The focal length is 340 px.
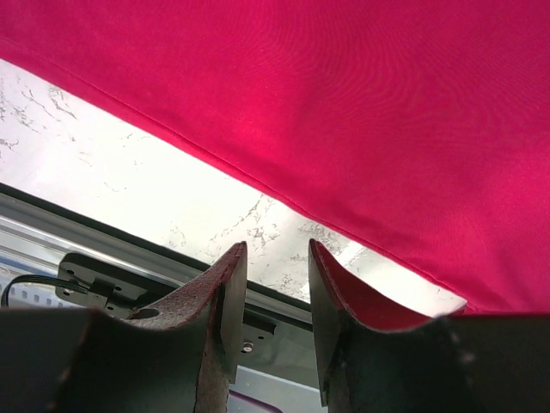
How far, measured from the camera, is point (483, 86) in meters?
0.159

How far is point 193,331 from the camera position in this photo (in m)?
0.060

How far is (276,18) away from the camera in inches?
5.77

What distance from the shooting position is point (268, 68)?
6.36 inches

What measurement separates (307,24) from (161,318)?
0.135 m

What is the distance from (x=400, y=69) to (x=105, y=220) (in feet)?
0.724

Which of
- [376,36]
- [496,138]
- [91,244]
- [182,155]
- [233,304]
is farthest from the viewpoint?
[91,244]

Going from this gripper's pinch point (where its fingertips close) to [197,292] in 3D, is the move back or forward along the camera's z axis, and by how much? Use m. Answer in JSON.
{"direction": "back", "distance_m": 0.060}

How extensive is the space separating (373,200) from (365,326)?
159mm

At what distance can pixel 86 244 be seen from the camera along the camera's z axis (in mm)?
269

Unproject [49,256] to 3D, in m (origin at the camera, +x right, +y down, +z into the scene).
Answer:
(-0.196, 0.042, 0.284)

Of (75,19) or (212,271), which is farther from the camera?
(75,19)

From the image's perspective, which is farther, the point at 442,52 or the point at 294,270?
the point at 294,270

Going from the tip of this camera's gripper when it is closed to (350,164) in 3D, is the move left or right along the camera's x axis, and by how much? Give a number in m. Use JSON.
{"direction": "right", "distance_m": 0.042}

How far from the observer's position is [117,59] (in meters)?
0.163

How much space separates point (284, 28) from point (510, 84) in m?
0.109

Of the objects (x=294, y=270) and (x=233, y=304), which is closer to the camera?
(x=233, y=304)

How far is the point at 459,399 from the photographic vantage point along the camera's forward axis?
0.031 meters

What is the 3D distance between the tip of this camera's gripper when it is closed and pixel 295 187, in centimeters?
6.9

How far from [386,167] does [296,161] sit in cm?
5.2

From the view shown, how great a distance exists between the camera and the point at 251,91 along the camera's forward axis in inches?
6.70

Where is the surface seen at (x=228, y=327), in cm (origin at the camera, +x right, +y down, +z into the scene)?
(-1.5, 3.4, 9.5)

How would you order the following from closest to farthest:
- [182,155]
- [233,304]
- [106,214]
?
[233,304]
[182,155]
[106,214]

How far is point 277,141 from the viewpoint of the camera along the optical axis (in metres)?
0.189

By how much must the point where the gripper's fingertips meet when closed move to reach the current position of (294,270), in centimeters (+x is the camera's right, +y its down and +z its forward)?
(1.3, 3.2, 12.2)

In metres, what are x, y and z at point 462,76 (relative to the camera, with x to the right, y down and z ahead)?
(0.086, -0.062, 0.156)

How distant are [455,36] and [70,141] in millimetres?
214
